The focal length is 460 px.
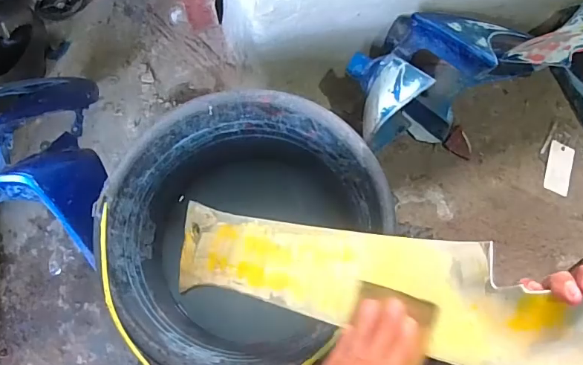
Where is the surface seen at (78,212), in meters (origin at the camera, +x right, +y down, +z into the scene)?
(-0.267, 0.028, 0.533)

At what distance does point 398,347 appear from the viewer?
0.312 meters

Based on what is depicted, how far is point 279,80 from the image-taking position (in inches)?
29.39

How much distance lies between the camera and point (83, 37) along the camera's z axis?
863mm

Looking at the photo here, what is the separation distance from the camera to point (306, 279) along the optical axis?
1.286 feet

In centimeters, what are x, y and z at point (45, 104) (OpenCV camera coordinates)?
(-34.2, -12.9, 58.1)

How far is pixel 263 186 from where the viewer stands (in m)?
0.622

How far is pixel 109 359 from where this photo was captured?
678 mm

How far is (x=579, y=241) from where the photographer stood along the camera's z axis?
708mm

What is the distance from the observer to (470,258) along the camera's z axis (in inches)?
12.26

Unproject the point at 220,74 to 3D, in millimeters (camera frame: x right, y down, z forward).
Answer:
(-123, -197, 799)

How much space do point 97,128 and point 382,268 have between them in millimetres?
640

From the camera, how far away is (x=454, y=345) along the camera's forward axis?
298 mm
